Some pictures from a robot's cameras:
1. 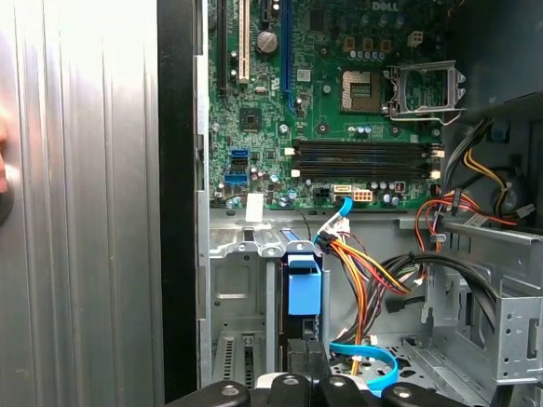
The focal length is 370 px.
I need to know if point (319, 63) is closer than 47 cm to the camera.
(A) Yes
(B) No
(A)
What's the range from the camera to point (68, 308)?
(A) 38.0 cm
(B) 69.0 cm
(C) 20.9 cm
(A)
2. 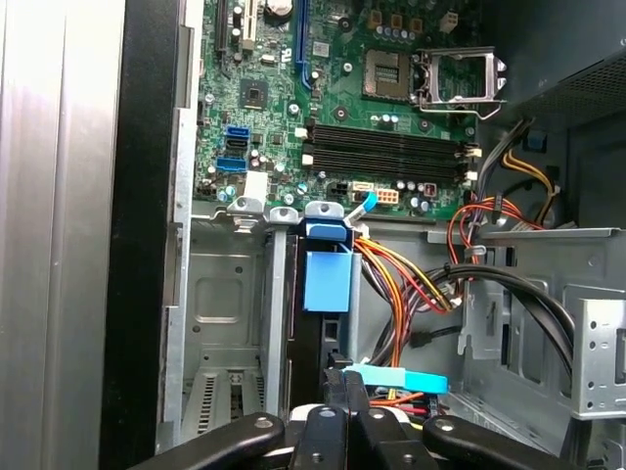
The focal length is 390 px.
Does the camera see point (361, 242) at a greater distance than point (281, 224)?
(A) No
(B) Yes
(B)
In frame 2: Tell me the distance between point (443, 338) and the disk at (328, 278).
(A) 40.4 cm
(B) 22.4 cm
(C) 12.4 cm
(B)
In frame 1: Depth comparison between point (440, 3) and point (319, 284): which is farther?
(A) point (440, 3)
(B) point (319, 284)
(A)
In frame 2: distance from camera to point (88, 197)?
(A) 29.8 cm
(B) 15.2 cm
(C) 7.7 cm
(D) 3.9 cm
(A)
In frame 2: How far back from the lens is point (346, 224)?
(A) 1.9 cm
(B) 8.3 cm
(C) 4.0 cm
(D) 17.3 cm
(D)
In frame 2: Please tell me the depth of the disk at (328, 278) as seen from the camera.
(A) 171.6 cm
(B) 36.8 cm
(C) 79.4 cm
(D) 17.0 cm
(D)
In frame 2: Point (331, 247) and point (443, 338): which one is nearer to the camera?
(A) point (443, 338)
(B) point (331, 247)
(B)
